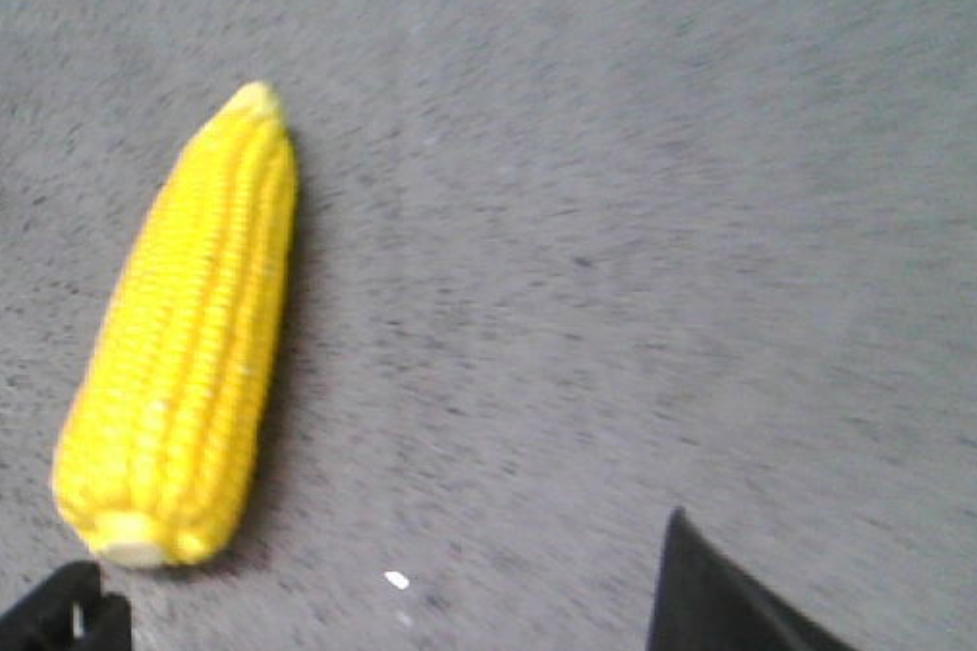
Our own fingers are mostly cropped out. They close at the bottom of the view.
does the gripper need to shift right to line up with the corn at (155,452)
Answer: no
In the direction the gripper is pointing, how far off is the corn at (155,452) (centimetres)? Answer in a sentence.
Answer: The axial distance from the jaws to the corn at (155,452) is 11.6cm.
